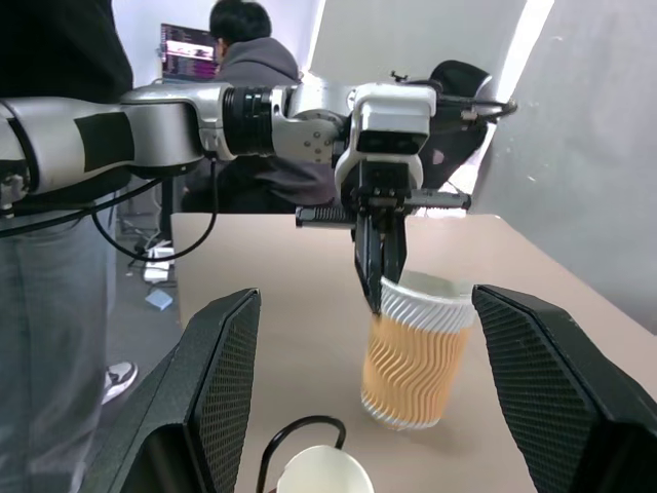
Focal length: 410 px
Query: Straight-line distance, the surface at (x=232, y=456) to the surface at (x=368, y=143)?
Result: Straight-line distance, the surface at (x=232, y=456) to the surface at (x=368, y=143): 0.211 m.
Query: Which object lies further away from the lens, the surface at (x=368, y=143) or the surface at (x=232, y=456)?
Result: Depth comparison of the surface at (x=368, y=143) and the surface at (x=232, y=456): the farther is the surface at (x=368, y=143).
Query: Is the camera more than 0.7 m away from the surface at (x=18, y=297)? (yes/no)
Result: no
